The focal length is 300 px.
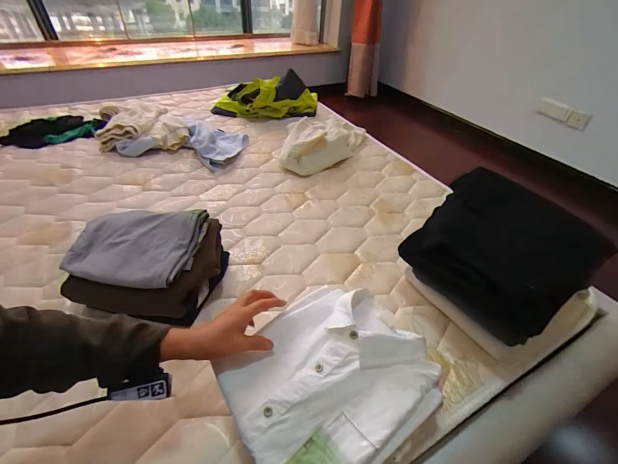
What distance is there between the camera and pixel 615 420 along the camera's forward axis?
54.44 inches

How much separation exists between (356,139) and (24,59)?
7.125 feet

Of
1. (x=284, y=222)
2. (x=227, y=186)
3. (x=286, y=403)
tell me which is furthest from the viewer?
(x=227, y=186)

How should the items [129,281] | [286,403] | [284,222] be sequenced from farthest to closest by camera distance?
[284,222]
[129,281]
[286,403]

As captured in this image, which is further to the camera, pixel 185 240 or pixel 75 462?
pixel 185 240

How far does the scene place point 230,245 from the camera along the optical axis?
76.1 cm

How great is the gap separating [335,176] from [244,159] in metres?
0.328

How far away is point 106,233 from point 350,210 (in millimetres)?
597

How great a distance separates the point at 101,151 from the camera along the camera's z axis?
1.038m

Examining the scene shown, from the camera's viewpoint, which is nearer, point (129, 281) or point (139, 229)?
point (129, 281)

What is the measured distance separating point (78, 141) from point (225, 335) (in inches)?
41.52

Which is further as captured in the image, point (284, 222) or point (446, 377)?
point (284, 222)

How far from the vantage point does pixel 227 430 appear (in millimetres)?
458

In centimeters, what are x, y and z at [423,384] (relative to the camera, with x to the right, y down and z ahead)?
(15.9, 21.2, 41.6)

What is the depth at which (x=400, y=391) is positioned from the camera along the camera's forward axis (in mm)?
412

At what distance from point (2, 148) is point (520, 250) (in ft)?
5.071

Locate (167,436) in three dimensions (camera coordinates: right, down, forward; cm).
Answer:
(-21.2, 30.7, 45.0)

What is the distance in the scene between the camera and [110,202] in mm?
885

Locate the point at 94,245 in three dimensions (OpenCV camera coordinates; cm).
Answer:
(-44.2, 2.8, 61.6)

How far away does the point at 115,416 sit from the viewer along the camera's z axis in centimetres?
47.3

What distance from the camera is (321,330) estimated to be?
47.6cm

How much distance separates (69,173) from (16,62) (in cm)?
157.2

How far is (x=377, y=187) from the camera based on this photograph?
94.8cm
